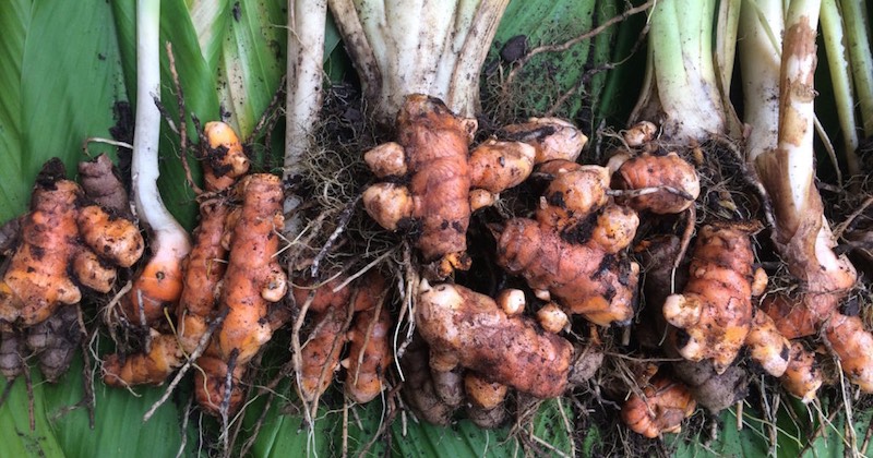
How far does the orange turmeric root located at x=252, y=269 lie from the point of view of this shot? Answer in a sentence.
Along the camera's viewing axis, the orange turmeric root located at x=252, y=269 is 0.34 m out.
length the orange turmeric root located at x=252, y=269 please
Answer in a sentence.
The object referred to as the orange turmeric root located at x=252, y=269 is roughly 0.09 m long.
Is the orange turmeric root located at x=252, y=269 more than 0.01 m wide, edge to edge? Return a boolean.
true
